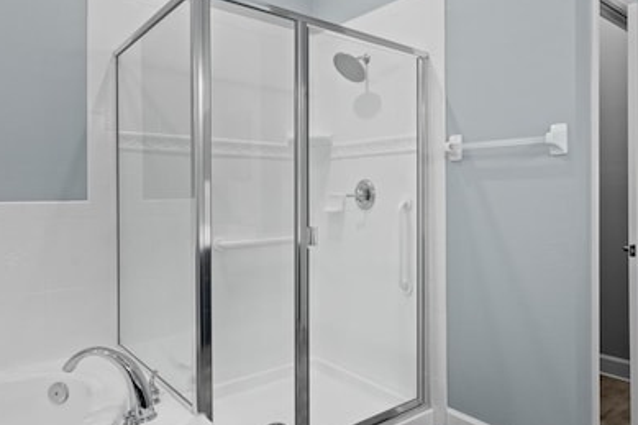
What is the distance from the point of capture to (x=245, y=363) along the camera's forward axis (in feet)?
7.69

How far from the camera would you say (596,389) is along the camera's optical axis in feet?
6.71

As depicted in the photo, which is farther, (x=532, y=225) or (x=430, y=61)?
(x=430, y=61)

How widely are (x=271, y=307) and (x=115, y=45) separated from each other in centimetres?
148

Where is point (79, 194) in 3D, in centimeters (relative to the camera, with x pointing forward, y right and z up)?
(245, -110, 9)

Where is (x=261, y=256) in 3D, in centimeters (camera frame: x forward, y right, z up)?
(232, -25, -20)

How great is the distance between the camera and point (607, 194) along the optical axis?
321cm

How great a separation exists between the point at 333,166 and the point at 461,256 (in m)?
0.77

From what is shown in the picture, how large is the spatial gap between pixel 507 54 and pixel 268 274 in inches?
57.8

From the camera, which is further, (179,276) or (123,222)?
(123,222)

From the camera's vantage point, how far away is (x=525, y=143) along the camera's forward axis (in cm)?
205

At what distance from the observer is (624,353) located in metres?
3.12

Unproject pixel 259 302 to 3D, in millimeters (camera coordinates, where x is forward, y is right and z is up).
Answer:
(2368, -263, -416)

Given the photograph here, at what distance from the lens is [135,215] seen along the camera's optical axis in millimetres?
2370

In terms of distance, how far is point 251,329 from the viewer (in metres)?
2.35

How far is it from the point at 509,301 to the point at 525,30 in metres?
1.20

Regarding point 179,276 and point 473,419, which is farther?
point 473,419

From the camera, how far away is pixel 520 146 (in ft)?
6.87

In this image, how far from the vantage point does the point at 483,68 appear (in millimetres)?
2248

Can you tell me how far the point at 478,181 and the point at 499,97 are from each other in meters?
0.40

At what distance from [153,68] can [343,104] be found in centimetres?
85
